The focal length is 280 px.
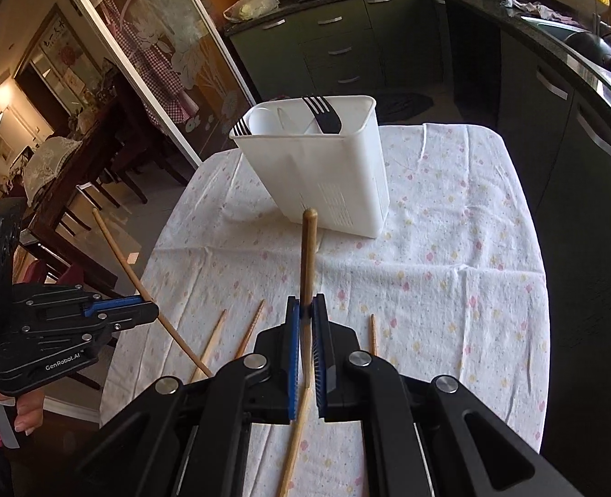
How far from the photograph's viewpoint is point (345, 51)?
56.37 inches

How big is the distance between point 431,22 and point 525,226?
162.9 centimetres

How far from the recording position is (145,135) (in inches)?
59.80

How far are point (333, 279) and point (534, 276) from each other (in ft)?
0.776

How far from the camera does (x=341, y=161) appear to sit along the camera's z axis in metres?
0.231

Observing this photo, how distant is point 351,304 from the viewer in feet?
0.983

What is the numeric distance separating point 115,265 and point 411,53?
251.0 centimetres

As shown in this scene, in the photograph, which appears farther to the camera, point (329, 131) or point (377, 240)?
point (377, 240)

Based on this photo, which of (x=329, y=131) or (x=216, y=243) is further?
(x=216, y=243)

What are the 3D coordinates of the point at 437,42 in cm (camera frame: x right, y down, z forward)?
(82.1, -125.3, 123.7)

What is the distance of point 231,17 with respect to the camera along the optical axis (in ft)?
4.263

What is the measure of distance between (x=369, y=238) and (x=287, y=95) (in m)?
1.809

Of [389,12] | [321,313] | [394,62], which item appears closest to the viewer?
[321,313]

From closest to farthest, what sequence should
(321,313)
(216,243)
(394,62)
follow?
(321,313) → (216,243) → (394,62)

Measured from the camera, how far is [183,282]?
15.65 inches

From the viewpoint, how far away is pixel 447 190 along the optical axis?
332 mm

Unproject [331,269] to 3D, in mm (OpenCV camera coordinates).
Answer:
(30, 24, 323)

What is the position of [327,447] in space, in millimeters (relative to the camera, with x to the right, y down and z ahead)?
(22, 195, 225)

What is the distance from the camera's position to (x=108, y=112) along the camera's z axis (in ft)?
5.161

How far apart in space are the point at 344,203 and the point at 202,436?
262 mm

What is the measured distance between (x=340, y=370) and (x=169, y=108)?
1324mm

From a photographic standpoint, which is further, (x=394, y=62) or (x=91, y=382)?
(x=394, y=62)

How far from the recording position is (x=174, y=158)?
219.8 centimetres
